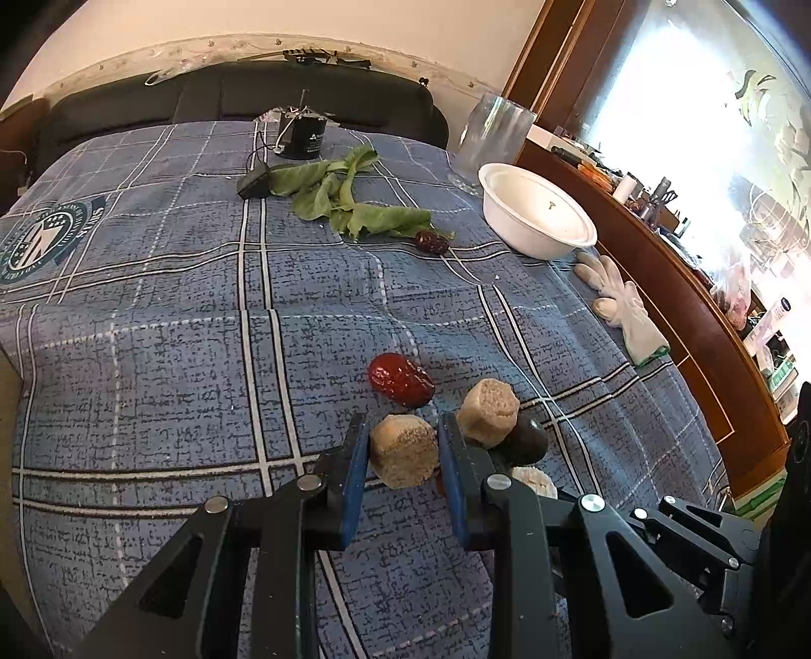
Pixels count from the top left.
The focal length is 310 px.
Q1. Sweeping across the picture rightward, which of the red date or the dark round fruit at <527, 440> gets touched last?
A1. the dark round fruit

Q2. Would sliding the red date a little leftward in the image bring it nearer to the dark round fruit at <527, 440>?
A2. no

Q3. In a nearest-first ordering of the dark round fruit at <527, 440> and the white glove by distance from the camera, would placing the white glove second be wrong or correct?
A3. correct

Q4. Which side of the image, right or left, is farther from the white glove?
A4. left

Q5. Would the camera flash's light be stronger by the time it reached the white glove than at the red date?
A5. no

